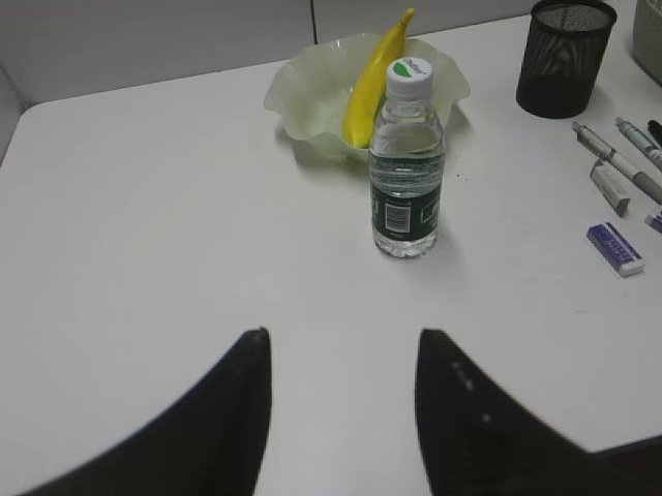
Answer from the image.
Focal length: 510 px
(1) Hey, which is nearer the camera, the point at (161,190) or the bottle at pixel (405,176)? Answer in a sentence.
Solution: Between the point at (161,190) and the bottle at pixel (405,176), the one that comes first in depth is the bottle at pixel (405,176).
(2) Find the distance between the point at (189,126) and the camera. Answer in a sentence.
Solution: From where the picture was taken, the point at (189,126) is about 61.7 cm away.
(3) depth of the point at (323,261)
Answer in a sentence.
Solution: The distance from the camera to the point at (323,261) is 45.7 cm.
(4) What's farther from the viewpoint: the point at (93,17) or the point at (249,241)? Answer in a sentence.
Solution: As for the point at (93,17) and the point at (249,241), the farther away is the point at (93,17).
(5) The point at (543,126): less than 40 cm from camera?
Solution: No
(6) Depth to the point at (114,210), please. Answer in a sentence.
Solution: The estimated depth of the point at (114,210) from the camera is 52.5 cm.
